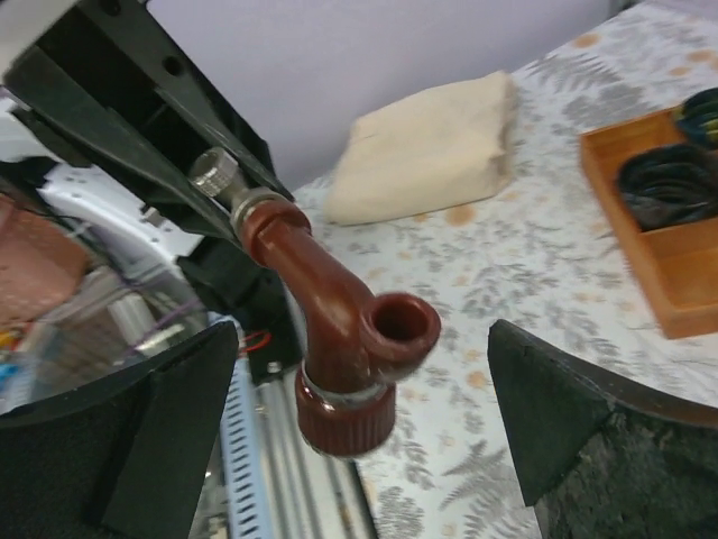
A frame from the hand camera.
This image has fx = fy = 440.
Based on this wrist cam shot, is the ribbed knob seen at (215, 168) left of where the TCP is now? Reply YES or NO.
YES
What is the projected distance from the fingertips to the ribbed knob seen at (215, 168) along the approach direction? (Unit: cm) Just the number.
6.3
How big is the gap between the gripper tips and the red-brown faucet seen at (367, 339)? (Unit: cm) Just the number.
4.4
